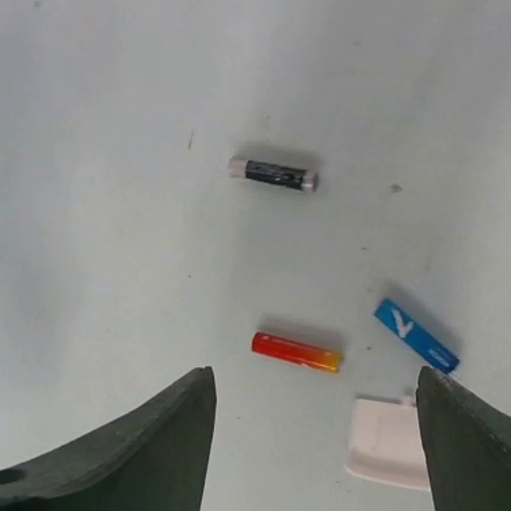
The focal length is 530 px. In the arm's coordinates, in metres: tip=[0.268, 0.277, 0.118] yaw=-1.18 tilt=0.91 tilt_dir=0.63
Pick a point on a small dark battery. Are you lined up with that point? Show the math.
Small dark battery: at (263, 172)
Where the gripper would land if lowered straight down: (379, 352)
Error right in the image ≈ -0.050 m
Error up in the image ≈ 0.082 m
Image right, in the arm's axes = (cos(yaw), sin(yaw)) = (cos(-1.18), sin(-1.18)) = (0.381, -0.925)
Image up, in the arm's axes = (-sin(yaw), cos(yaw)) = (0.925, 0.381)
Move = error right * image right + error up * image up = -0.050 * (0.381, -0.925) + 0.082 * (0.925, 0.381) = (0.057, 0.077) m
New position = tip + move = (0.268, 0.277) + (0.057, 0.077) = (0.325, 0.354) m
Length of the move = sqrt(0.057^2 + 0.077^2) = 0.096 m
Lined up (within 0.02 m)? 0.096 >= 0.02, so no
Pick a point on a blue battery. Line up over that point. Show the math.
Blue battery: at (389, 315)
Where the gripper would land if lowered straight down: (379, 352)
Error right in the image ≈ 0.006 m
Error up in the image ≈ 0.018 m
Image right, in the arm's axes = (cos(yaw), sin(yaw)) = (cos(-1.18), sin(-1.18)) = (0.381, -0.925)
Image up, in the arm's axes = (-sin(yaw), cos(yaw)) = (0.925, 0.381)
Move = error right * image right + error up * image up = 0.006 * (0.381, -0.925) + 0.018 * (0.925, 0.381) = (0.019, 0.001) m
New position = tip + move = (0.268, 0.277) + (0.019, 0.001) = (0.287, 0.278) m
Length of the move = sqrt(0.019^2 + 0.001^2) = 0.019 m
Lined up to begin with (within 0.02 m)? 0.019 < 0.02, so yes
